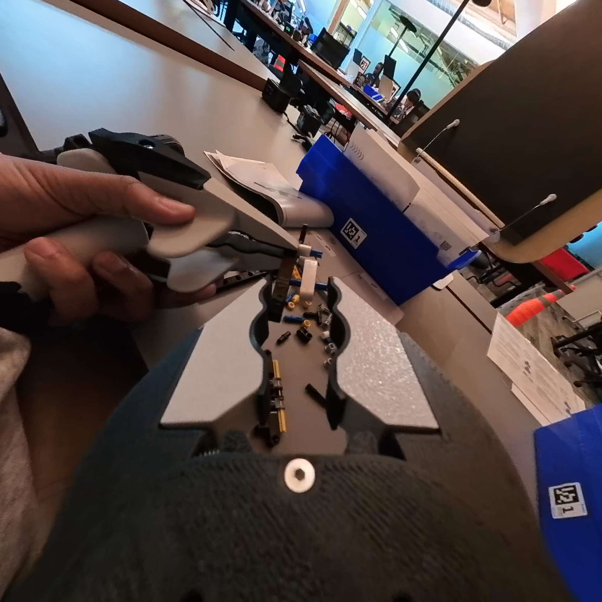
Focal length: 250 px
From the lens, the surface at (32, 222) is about 120 mm away.
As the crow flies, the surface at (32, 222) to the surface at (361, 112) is 2323 mm.
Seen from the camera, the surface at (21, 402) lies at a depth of 130 mm.
